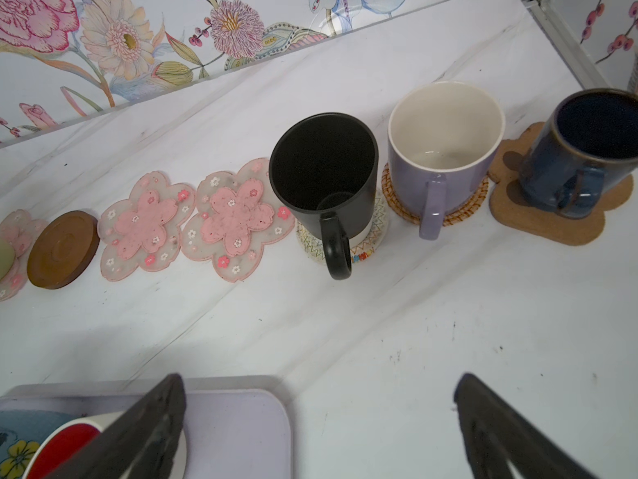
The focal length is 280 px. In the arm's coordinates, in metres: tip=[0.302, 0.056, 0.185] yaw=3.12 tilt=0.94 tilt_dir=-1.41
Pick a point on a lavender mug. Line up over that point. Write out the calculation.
Lavender mug: at (436, 182)
Going straight down, the gripper lands at: (361, 380)
Gap right in the image ≈ 0.075 m
Gap up in the image ≈ 0.129 m
Image right, in the arm's axes = (cos(yaw), sin(yaw)) = (cos(3.12), sin(3.12)) = (-1.000, 0.022)
Image up, in the arm's axes = (-sin(yaw), cos(yaw)) = (-0.022, -1.000)
Move = gap right × image right + gap up × image up = 0.075 × (-1.000, 0.022) + 0.129 × (-0.022, -1.000) = (-0.078, -0.127) m
Goal = tip + move = (0.302, 0.056) + (-0.078, -0.127) = (0.224, -0.071) m
Distance to move = √((-0.078)² + (-0.127)²) = 0.149 m
Lined up before moving (within 0.02 m)? 0.149 ≥ 0.02, so no
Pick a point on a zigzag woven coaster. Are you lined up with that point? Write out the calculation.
Zigzag woven coaster: at (364, 253)
Going straight down, the gripper lands at: (361, 380)
Gap right in the image ≈ 0.012 m
Gap up in the image ≈ 0.111 m
Image right, in the arm's axes = (cos(yaw), sin(yaw)) = (cos(3.12), sin(3.12)) = (-1.000, 0.022)
Image up, in the arm's axes = (-sin(yaw), cos(yaw)) = (-0.022, -1.000)
Move = gap right × image right + gap up × image up = 0.012 × (-1.000, 0.022) + 0.111 × (-0.022, -1.000) = (-0.014, -0.111) m
Goal = tip + move = (0.302, 0.056) + (-0.014, -0.111) = (0.288, -0.055) m
Distance to move = √((-0.014)² + (-0.111)²) = 0.112 m
Lined up (within 0.02 m)? 0.112 ≥ 0.02, so no
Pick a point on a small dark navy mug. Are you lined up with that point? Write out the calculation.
Small dark navy mug: at (563, 170)
Going straight down, the gripper lands at: (361, 380)
Gap right in the image ≈ 0.166 m
Gap up in the image ≈ 0.133 m
Image right, in the arm's axes = (cos(yaw), sin(yaw)) = (cos(3.12), sin(3.12)) = (-1.000, 0.022)
Image up, in the arm's axes = (-sin(yaw), cos(yaw)) = (-0.022, -1.000)
Move = gap right × image right + gap up × image up = 0.166 × (-1.000, 0.022) + 0.133 × (-0.022, -1.000) = (-0.169, -0.129) m
Goal = tip + move = (0.302, 0.056) + (-0.169, -0.129) = (0.133, -0.073) m
Distance to move = √((-0.169)² + (-0.129)²) = 0.213 m
Lined up (within 0.02 m)? 0.213 ≥ 0.02, so no
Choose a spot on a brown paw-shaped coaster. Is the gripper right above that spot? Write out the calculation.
Brown paw-shaped coaster: at (546, 227)
Going straight down, the gripper lands at: (361, 380)
Gap right in the image ≈ 0.179 m
Gap up in the image ≈ 0.118 m
Image right, in the arm's axes = (cos(yaw), sin(yaw)) = (cos(3.12), sin(3.12)) = (-1.000, 0.022)
Image up, in the arm's axes = (-sin(yaw), cos(yaw)) = (-0.022, -1.000)
Move = gap right × image right + gap up × image up = 0.179 × (-1.000, 0.022) + 0.118 × (-0.022, -1.000) = (-0.182, -0.114) m
Goal = tip + move = (0.302, 0.056) + (-0.182, -0.114) = (0.120, -0.058) m
Distance to move = √((-0.182)² + (-0.114)²) = 0.215 m
Lined up (within 0.02 m)? 0.215 ≥ 0.02, so no
